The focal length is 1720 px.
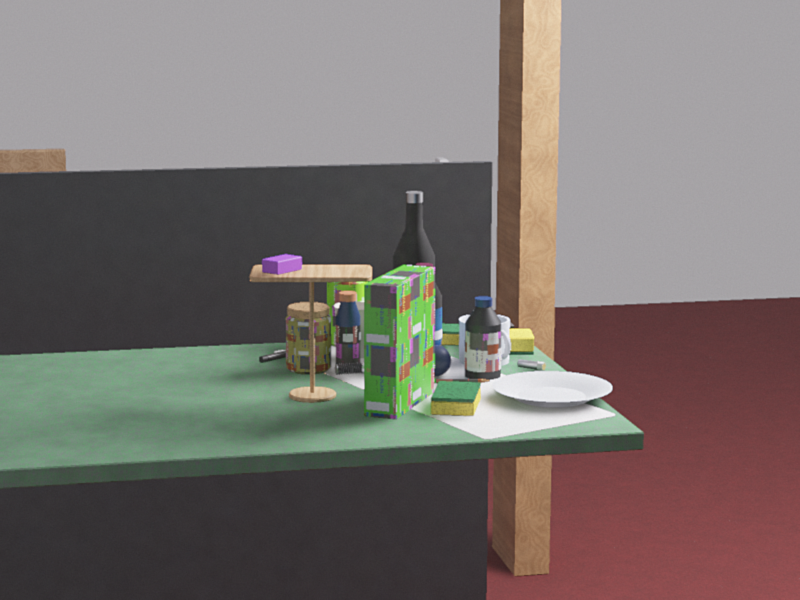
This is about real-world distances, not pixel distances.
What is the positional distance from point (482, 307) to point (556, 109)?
1.433 meters

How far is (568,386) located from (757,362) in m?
4.089

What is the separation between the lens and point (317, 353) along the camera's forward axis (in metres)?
2.979

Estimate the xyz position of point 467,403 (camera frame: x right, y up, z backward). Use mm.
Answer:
(107, -164, -2722)

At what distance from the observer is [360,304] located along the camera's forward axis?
3.144m

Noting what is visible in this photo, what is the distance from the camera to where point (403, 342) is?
2.710 meters

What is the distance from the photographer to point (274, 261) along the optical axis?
2.766 m

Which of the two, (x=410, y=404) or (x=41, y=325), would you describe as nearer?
(x=410, y=404)

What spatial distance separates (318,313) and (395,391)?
0.325 meters

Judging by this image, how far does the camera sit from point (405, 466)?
141.28 inches

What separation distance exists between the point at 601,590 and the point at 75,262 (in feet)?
5.769

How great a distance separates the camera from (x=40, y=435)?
2620 mm

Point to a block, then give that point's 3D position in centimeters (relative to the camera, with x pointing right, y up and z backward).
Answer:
(281, 264), at (-19.1, 5.7, -276.9)

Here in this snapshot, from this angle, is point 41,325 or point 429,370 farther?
point 41,325

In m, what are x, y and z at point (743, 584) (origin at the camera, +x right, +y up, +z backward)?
(0.889, -0.736, -4.454)

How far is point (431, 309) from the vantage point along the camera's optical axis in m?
2.824

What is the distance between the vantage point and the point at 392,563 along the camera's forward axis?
11.896 feet

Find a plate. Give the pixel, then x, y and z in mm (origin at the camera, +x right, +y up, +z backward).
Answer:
(552,388), at (256, -148, -2884)

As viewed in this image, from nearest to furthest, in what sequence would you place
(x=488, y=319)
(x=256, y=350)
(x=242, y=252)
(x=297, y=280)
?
(x=297, y=280), (x=488, y=319), (x=256, y=350), (x=242, y=252)
